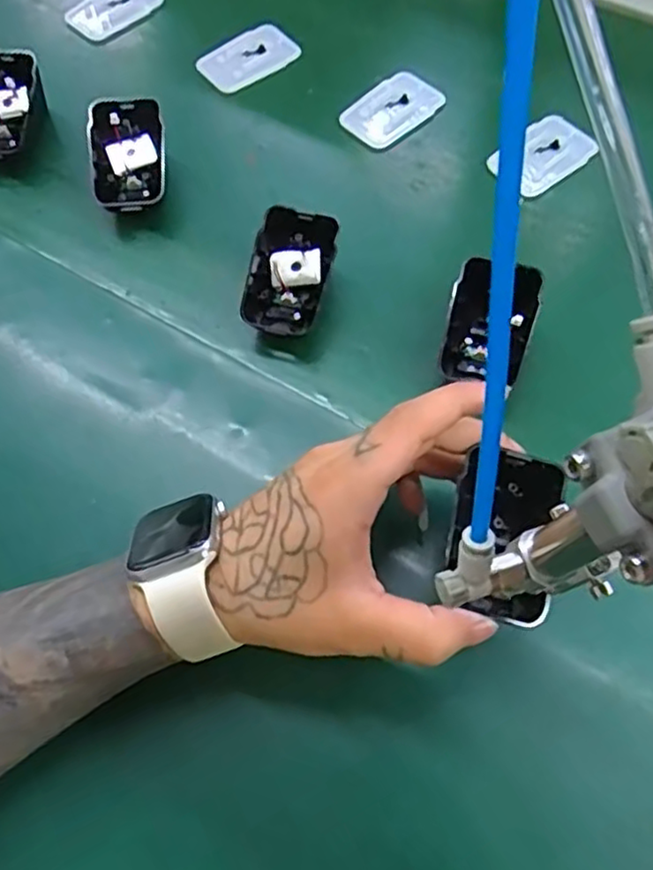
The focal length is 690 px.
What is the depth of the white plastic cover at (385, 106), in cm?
47.4
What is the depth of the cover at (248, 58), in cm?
49.9
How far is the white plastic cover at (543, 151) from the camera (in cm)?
45.5
